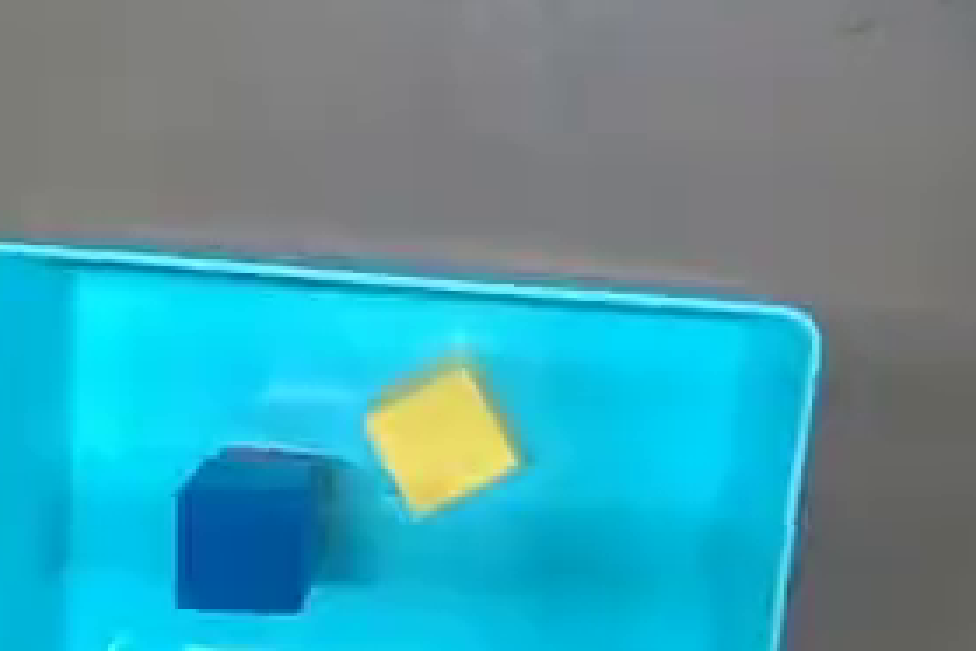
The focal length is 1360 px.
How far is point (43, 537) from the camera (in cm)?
59.2
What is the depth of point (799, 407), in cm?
50.6
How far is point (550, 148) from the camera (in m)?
0.589
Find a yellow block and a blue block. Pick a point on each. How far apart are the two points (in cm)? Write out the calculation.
Yellow block: at (442, 439), depth ≈ 55.9 cm
Blue block: at (243, 537), depth ≈ 51.7 cm
Difference across the image ≈ 8.1 cm
Depth difference = 55.9 - 51.7 = 4.2 cm
Total distance = sqrt(difference across the image^2 + depth difference^2) = sqrt(8.1^2 + 4.2^2) = 9.1 cm
